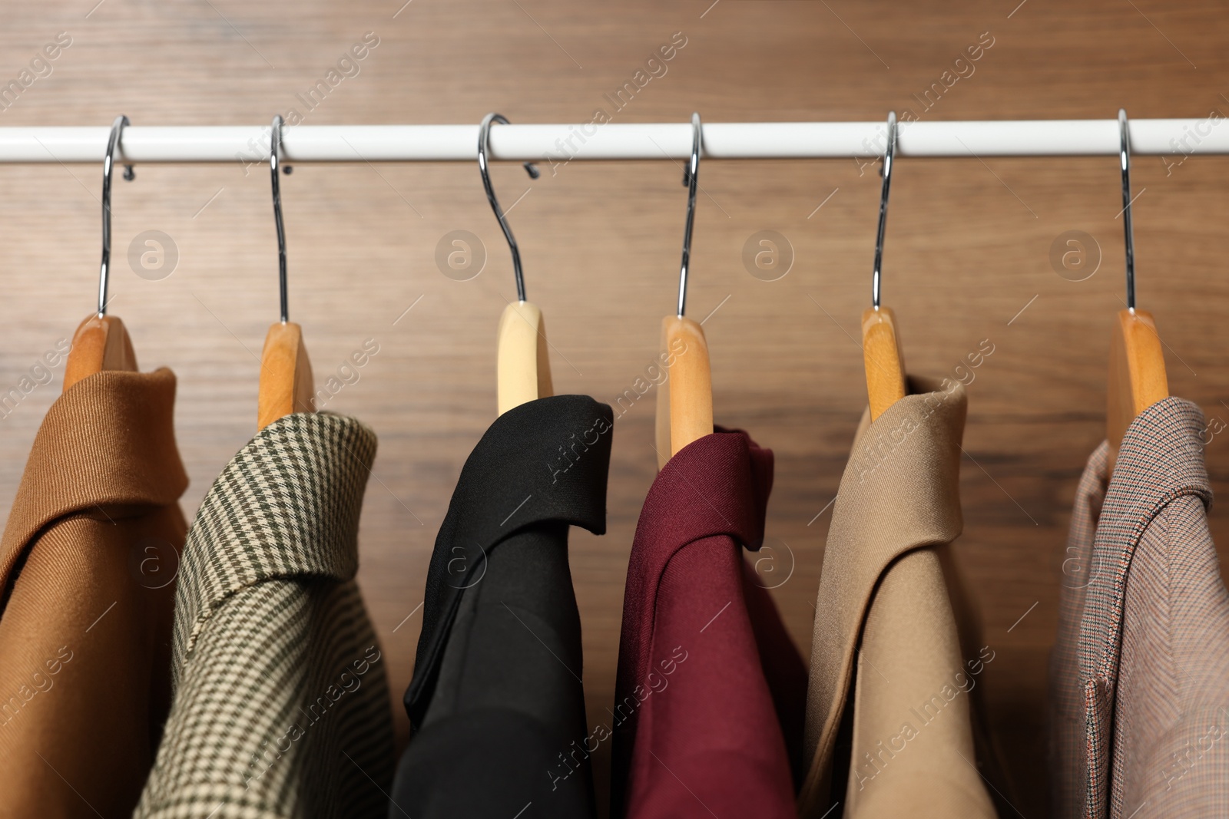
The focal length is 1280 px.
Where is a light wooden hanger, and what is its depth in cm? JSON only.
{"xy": [1132, 335], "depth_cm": 49.9}
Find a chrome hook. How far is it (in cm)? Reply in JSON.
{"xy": [276, 213], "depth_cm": 52.0}
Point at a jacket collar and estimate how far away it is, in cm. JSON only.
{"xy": [511, 501], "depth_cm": 43.9}
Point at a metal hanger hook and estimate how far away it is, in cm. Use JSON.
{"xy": [691, 210], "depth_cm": 51.6}
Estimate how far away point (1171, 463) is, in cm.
44.8
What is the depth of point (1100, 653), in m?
0.456
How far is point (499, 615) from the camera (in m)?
0.406
